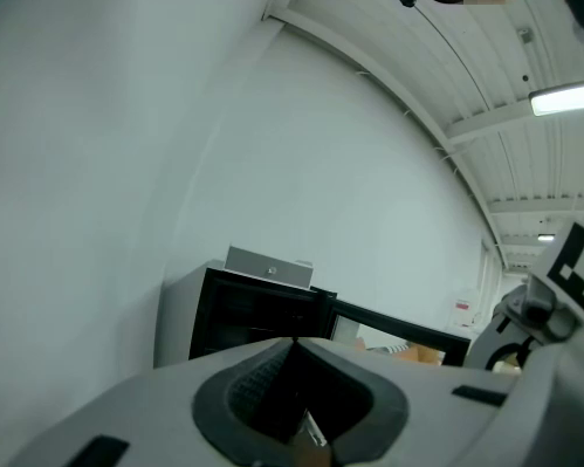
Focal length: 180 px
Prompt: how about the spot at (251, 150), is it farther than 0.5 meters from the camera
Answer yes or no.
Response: Yes

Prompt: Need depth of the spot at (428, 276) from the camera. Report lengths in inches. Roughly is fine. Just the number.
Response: 49

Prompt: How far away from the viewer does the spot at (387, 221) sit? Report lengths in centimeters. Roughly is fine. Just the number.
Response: 103

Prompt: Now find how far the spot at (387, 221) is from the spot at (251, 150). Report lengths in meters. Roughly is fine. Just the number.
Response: 0.88

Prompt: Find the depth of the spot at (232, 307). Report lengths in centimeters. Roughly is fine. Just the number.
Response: 46

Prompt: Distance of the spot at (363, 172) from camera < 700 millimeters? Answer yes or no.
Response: No

